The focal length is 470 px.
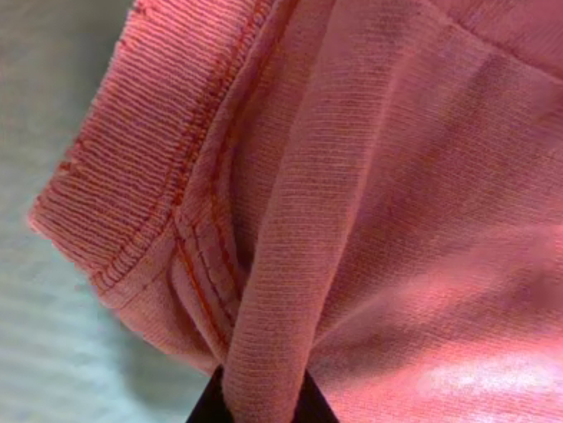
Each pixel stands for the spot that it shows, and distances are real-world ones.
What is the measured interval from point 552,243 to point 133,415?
0.303ft

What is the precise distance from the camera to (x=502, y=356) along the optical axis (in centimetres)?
9.3

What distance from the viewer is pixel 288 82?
81mm

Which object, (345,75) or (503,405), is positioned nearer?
(345,75)

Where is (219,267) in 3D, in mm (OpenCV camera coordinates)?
(-12, 11, 88)

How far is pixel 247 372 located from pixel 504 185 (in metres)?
0.055

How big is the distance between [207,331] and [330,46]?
0.183ft

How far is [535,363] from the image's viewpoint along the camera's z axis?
0.094 m

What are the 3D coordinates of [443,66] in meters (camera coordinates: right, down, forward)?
(0.027, -0.024, 0.080)

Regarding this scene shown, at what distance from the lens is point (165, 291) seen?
8.8 cm

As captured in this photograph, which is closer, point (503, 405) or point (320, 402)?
point (320, 402)

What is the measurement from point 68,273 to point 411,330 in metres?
0.069

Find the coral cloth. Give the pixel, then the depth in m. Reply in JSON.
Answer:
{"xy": [272, 379], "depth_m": 0.077}

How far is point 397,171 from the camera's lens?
8.5 cm

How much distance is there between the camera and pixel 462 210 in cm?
8.5

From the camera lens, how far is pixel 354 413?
0.323 feet

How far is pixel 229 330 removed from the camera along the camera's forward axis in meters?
0.089
